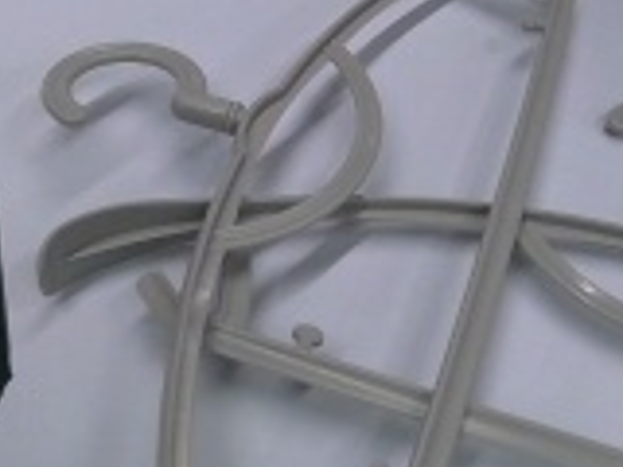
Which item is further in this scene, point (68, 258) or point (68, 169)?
point (68, 169)

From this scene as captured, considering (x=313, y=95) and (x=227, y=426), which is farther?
(x=313, y=95)

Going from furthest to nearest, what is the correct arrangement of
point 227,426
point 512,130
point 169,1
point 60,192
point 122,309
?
point 169,1, point 512,130, point 60,192, point 122,309, point 227,426

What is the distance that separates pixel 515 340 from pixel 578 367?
21 mm

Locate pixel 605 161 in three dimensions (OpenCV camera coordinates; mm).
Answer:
(117, -29, 348)

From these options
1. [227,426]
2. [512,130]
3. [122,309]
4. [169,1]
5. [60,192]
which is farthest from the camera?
[169,1]

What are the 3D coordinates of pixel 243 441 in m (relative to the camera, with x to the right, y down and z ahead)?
(-0.022, 0.064, 0.265)

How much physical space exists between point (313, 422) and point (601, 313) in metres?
0.105

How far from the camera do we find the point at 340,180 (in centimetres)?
30.6

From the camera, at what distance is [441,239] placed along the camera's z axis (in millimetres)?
318

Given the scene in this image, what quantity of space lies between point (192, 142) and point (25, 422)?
133mm

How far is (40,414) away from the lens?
0.267 metres

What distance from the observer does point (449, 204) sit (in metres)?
0.316

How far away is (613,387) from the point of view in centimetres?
28.2

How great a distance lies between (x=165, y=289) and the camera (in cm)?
27.8

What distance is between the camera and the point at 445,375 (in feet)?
0.888

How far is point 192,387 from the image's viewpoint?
10.57 inches

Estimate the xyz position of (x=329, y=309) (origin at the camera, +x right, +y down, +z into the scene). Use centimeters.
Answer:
(0.5, 2.6, 29.8)

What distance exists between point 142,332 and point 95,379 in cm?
2.3

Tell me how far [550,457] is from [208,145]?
6.87 inches

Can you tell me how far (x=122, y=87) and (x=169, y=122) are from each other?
32 mm

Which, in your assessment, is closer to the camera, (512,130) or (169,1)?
(512,130)

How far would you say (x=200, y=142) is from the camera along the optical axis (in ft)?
1.134
